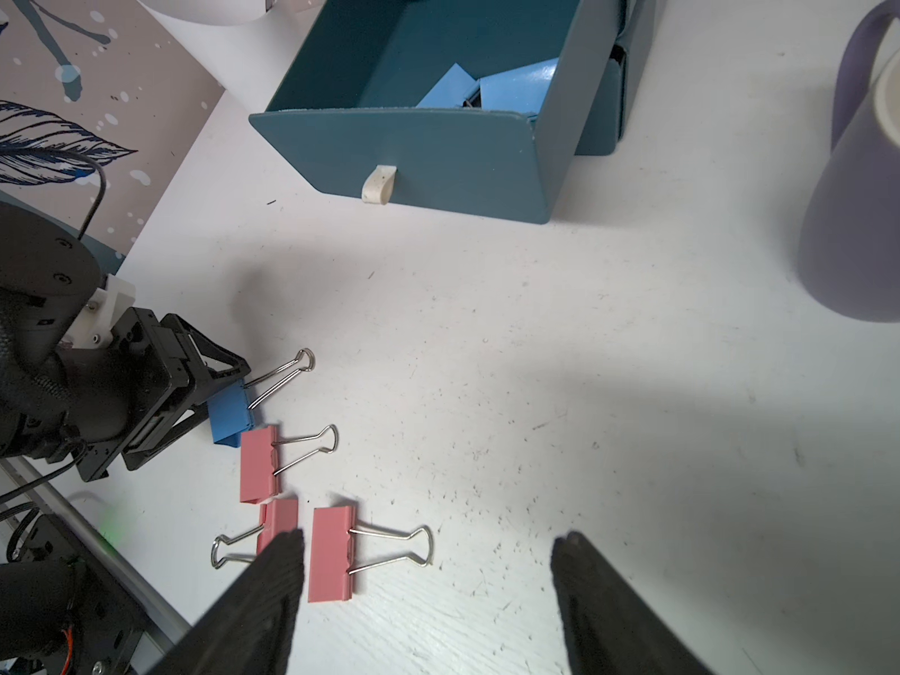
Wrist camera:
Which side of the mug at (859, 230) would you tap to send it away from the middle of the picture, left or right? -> Left.
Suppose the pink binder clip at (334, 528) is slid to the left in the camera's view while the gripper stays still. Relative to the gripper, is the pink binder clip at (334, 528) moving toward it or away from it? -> Away from it.
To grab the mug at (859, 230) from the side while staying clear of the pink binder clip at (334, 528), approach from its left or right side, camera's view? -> Right.
